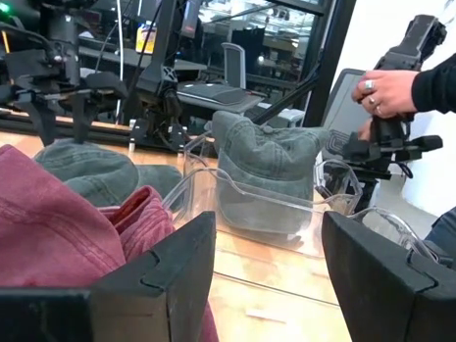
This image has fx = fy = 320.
Which ways, and how much each, should the gripper shift so its fingertips land on the cloth at x=19, y=234? A rough figure will do.
16 cm left; 6 cm down; 8 cm forward
Fingertips to the hat at x=267, y=155: how far? A rough figure will do.
around 35 cm
